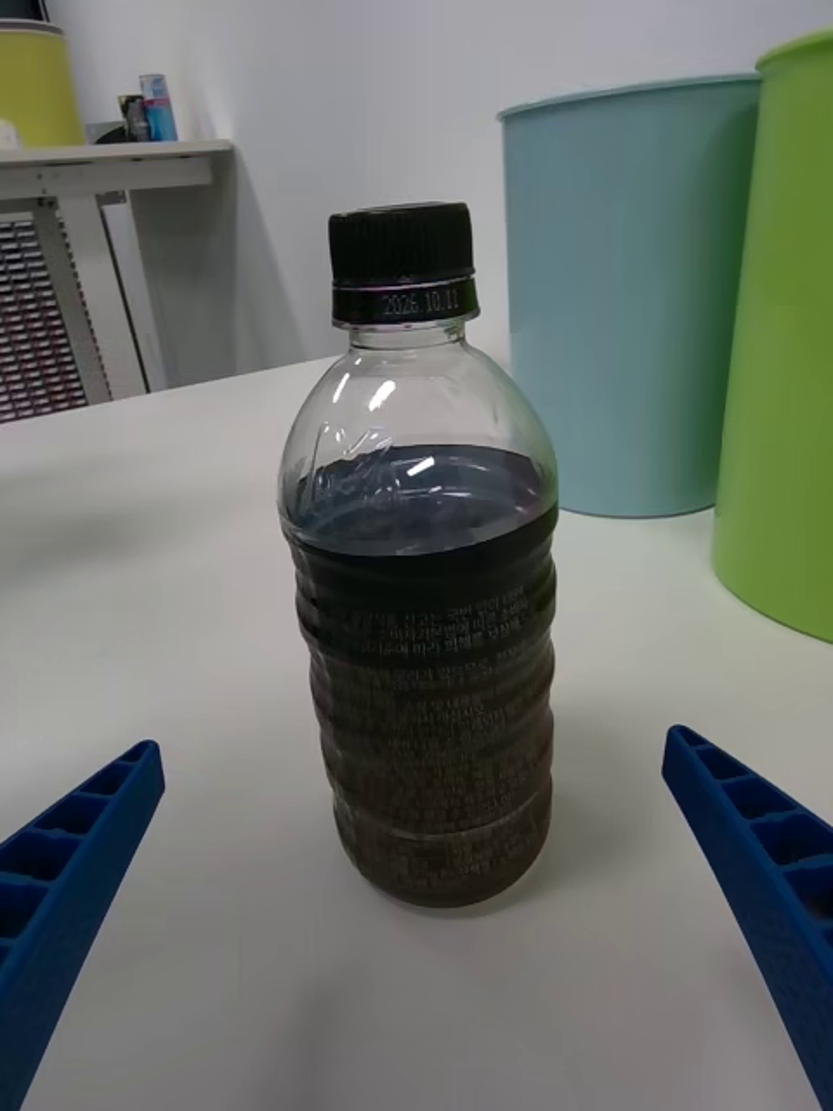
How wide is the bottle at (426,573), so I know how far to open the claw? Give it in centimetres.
6.0 centimetres
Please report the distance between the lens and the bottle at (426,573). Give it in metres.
0.143 metres
